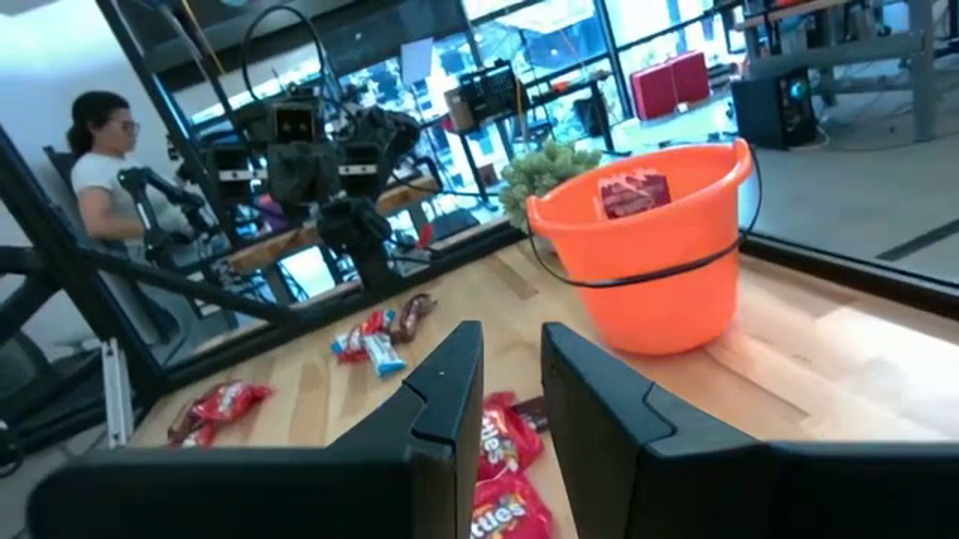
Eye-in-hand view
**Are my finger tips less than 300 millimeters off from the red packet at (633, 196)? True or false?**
False

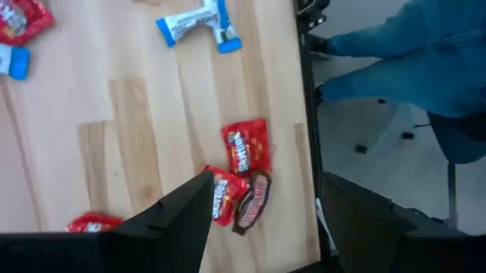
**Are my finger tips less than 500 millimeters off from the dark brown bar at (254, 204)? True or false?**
True

